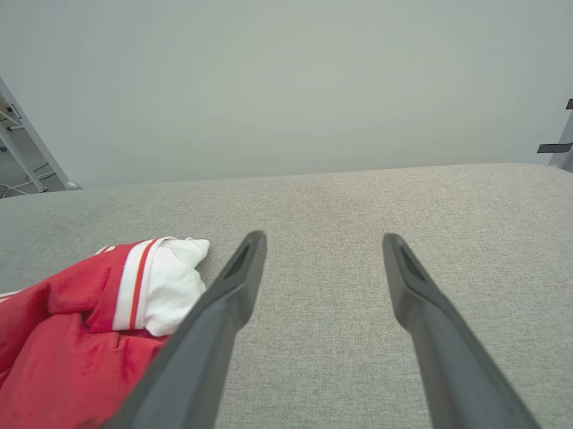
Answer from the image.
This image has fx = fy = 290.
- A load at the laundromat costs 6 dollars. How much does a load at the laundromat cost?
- 6 dollars
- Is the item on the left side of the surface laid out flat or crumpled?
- It is crumpled in a loose heap.
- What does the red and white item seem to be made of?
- Soft fabric
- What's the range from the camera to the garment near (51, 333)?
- 7.7 inches.
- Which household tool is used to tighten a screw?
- A screwdriver
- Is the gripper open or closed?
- It is open.
